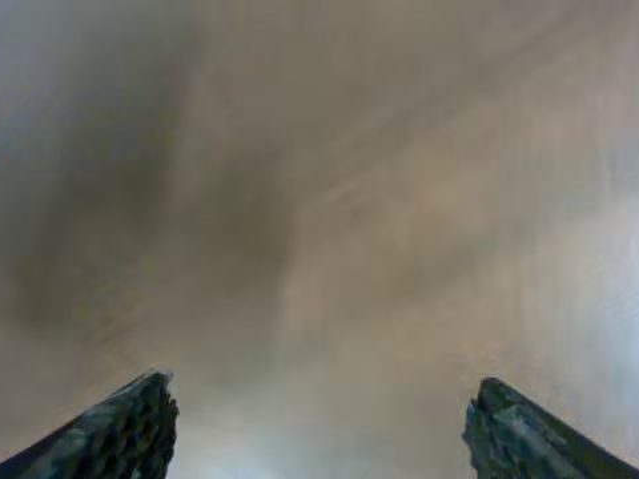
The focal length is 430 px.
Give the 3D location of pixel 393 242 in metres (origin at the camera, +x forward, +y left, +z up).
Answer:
(0.203, -0.035, -0.002)

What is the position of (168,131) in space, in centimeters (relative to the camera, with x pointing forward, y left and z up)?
(24.2, 8.4, 6.1)

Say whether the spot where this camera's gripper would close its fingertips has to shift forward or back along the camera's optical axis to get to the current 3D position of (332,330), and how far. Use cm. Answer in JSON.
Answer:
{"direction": "forward", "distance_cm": 11.9}

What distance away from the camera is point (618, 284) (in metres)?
0.17

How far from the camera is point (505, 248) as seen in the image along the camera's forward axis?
18.7 cm

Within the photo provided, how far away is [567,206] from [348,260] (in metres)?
0.10

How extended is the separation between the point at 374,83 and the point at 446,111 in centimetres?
3.6

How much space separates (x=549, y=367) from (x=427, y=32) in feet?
0.52

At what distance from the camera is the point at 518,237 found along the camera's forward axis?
18.5cm

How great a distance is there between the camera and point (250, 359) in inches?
9.03

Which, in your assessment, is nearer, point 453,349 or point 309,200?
point 453,349

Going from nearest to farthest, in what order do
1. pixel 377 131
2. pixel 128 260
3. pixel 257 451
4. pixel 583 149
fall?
pixel 583 149 < pixel 377 131 < pixel 257 451 < pixel 128 260

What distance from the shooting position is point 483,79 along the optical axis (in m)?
0.19

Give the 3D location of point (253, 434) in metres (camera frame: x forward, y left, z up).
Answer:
(0.230, 0.035, -0.104)

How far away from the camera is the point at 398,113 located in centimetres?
20.0

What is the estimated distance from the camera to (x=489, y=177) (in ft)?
0.62

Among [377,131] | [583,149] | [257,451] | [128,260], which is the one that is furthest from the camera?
[128,260]

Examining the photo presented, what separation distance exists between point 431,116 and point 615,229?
3.53 inches

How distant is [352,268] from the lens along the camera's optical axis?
21.0cm

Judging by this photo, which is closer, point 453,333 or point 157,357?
point 453,333

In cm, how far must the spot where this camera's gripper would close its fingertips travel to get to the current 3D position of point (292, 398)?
13.7

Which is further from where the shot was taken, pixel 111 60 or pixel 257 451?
pixel 111 60

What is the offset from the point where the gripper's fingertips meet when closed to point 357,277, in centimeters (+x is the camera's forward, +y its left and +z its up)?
(11.4, -1.7, 1.6)

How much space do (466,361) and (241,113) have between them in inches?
6.49

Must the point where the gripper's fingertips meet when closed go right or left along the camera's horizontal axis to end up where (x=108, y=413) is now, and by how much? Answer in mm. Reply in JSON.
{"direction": "left", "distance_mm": 36}

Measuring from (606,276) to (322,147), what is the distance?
0.448 ft

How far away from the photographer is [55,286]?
27.3cm
